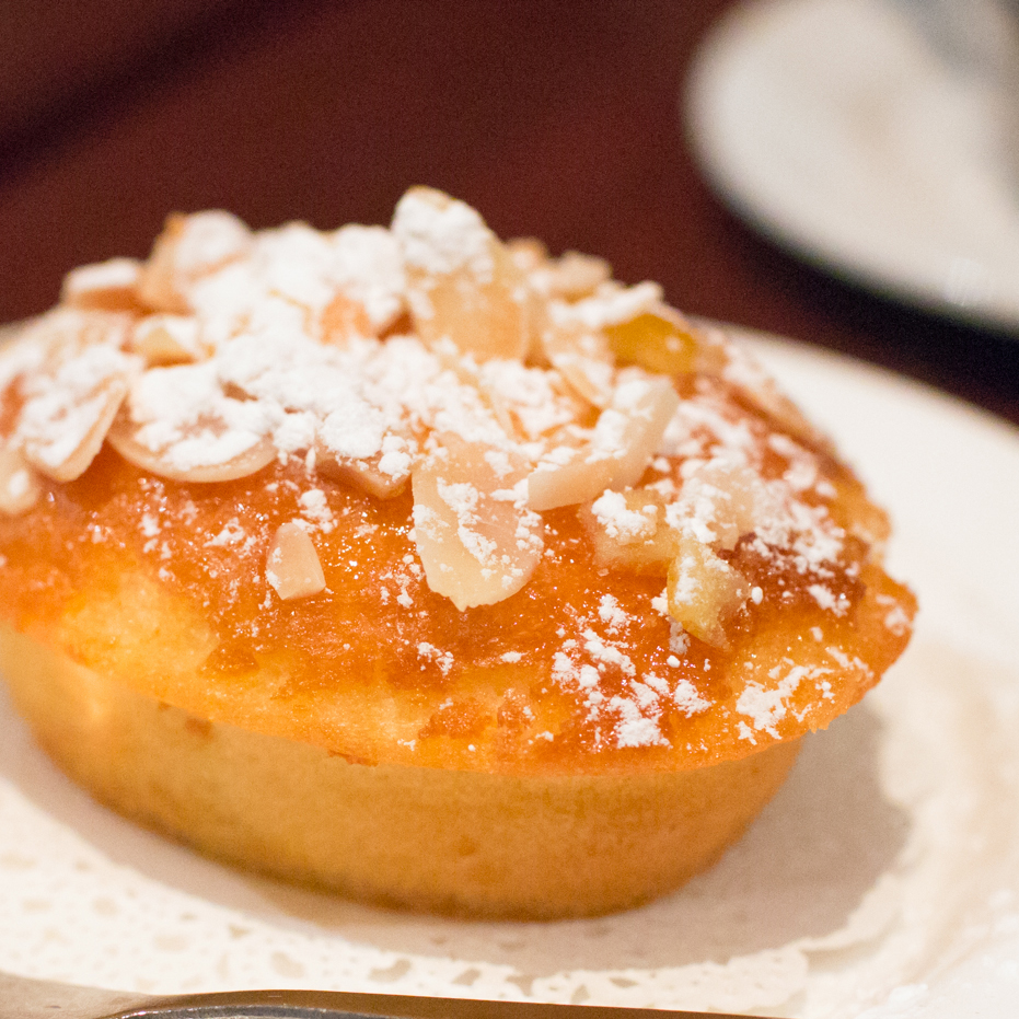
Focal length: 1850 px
the dessert on plate located at (407, 559) z-depth (metres):
0.163
the sliced almond topping located at (475, 522) range from camera (metres):
0.162
the pale cake base located at (390, 805) camera depth (metres):
0.170
direct distance the golden brown cake crust located at (407, 641)–the sliced almond topping located at (475, 522) (metres):
0.012
lens-to-golden brown cake crust located at (407, 641) distance (metres):
0.161
point (338, 446) range from camera (metres):
0.166
Euclidean distance the pale cake base located at (390, 805) to point (338, 446) (metres):
0.033
